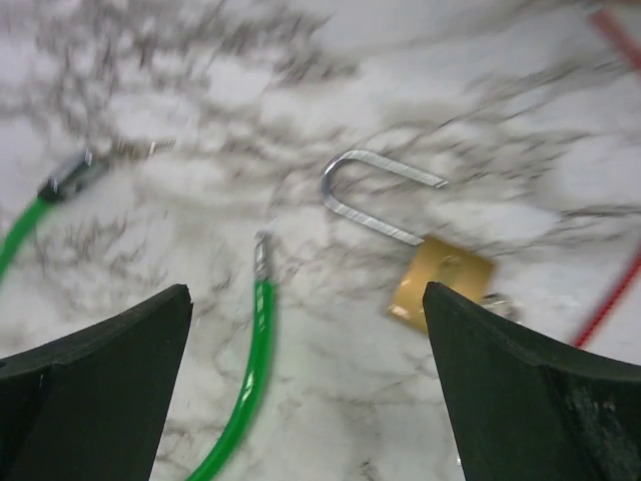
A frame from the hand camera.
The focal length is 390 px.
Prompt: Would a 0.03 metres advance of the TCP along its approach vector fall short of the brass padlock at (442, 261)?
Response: yes

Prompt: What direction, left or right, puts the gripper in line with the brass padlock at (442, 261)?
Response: right

